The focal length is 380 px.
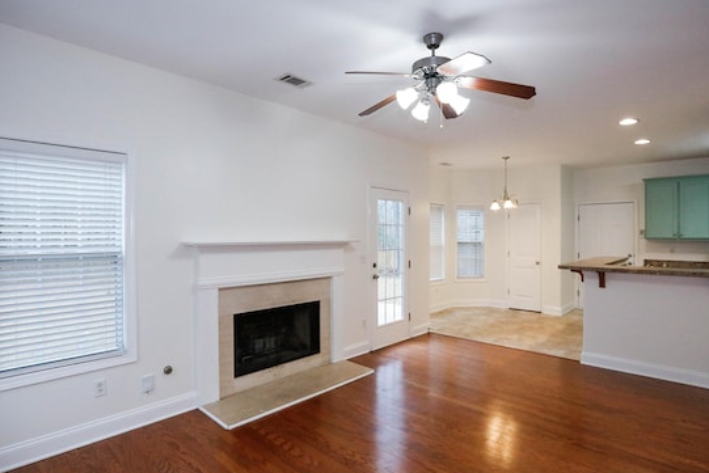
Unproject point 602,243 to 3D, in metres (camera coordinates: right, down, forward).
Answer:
(4.66, 0.12, 7.19)

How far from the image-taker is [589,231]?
7.33m

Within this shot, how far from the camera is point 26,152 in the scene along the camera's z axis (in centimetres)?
252

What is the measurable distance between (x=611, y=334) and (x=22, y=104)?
579 cm

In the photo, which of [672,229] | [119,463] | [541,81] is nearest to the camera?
[119,463]

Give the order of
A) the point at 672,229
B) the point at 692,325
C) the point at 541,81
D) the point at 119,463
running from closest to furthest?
the point at 119,463 → the point at 541,81 → the point at 692,325 → the point at 672,229

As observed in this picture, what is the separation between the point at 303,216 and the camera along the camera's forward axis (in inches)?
164

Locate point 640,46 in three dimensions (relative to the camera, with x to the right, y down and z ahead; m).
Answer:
(1.96, -1.30, 2.59)

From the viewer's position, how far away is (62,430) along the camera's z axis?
8.75 ft

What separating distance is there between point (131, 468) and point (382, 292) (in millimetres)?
3228

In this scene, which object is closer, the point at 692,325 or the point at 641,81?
the point at 641,81

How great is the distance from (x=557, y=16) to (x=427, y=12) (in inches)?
30.7

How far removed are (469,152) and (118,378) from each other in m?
5.22

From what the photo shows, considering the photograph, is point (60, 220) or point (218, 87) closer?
point (60, 220)

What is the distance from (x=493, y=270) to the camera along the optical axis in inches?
302

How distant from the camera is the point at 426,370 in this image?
4.27 meters

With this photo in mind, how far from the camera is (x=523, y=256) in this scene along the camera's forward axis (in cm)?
735

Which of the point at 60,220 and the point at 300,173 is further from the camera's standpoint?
the point at 300,173

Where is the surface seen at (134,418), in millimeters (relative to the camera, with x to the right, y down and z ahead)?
(-1692, 1397, 2981)

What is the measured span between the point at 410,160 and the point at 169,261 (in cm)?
350

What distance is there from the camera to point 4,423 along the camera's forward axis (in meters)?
2.47

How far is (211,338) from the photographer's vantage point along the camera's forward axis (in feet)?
11.0

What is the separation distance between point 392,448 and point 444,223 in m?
5.32
